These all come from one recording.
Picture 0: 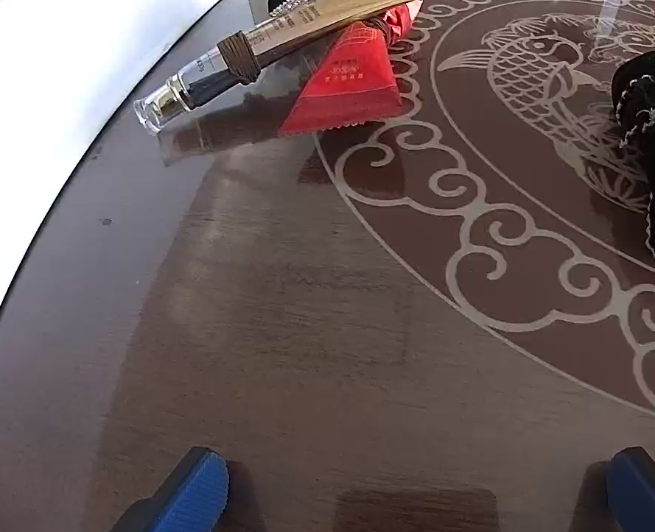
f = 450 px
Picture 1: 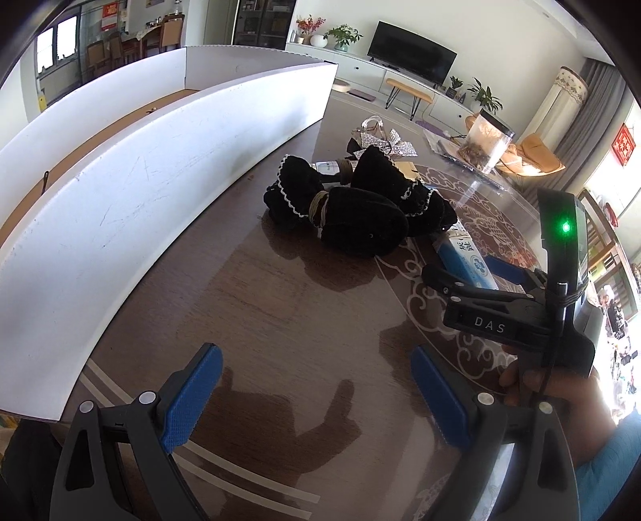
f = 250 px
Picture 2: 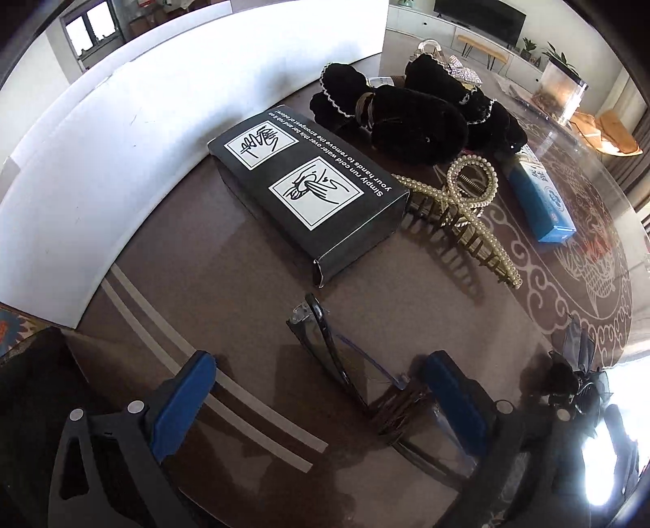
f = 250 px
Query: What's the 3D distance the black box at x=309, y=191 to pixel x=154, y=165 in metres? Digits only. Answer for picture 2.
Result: 0.110
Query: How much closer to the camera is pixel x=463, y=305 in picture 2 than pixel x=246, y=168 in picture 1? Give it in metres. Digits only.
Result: 0.112
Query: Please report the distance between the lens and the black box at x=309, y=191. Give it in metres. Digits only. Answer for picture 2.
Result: 0.098
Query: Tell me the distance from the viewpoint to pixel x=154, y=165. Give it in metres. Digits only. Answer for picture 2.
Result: 0.122
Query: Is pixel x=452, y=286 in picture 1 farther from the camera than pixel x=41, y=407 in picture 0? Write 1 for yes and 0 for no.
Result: 1
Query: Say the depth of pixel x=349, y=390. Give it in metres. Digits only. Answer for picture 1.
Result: 0.145
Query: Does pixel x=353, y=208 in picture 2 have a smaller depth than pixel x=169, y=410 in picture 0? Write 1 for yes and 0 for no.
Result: 1
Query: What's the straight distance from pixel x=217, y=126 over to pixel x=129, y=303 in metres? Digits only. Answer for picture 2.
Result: 0.136
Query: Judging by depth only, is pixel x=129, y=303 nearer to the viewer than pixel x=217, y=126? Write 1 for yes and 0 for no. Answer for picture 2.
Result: 1
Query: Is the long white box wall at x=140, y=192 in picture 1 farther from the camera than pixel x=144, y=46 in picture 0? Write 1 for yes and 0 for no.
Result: 0
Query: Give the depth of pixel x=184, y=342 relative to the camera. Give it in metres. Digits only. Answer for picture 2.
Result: 0.105
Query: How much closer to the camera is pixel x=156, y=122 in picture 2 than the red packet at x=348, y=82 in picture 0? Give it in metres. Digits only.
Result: 0.060
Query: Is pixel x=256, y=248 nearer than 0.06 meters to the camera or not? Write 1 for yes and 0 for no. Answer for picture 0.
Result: 0
